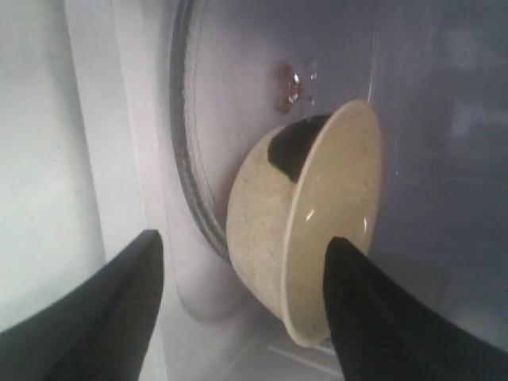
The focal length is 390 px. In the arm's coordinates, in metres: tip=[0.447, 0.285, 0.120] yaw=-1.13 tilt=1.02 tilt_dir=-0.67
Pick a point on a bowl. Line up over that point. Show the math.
Bowl: pixel (274, 198)
Spot straight below the gripper: (55, 243)
Error right in the picture ≈ 0.048 m
Error up in the picture ≈ 0.023 m
Picture right, in the arm's axes = (cos(yaw), sin(yaw)) = (cos(-1.13), sin(-1.13)) = (0.427, -0.904)
Picture up, in the arm's axes = (-sin(yaw), cos(yaw)) = (0.904, 0.427)
Move = error right × picture right + error up × picture up = 0.048 × (0.427, -0.904) + 0.023 × (0.904, 0.427) = (0.041, -0.034) m
Goal = tip + move = (0.447, 0.285) + (0.041, -0.034) = (0.488, 0.251) m
Length of the move = √(0.041² + (-0.034)²) = 0.053 m
Lined up already (within 0.02 m)? 0.053 ≥ 0.02, so no
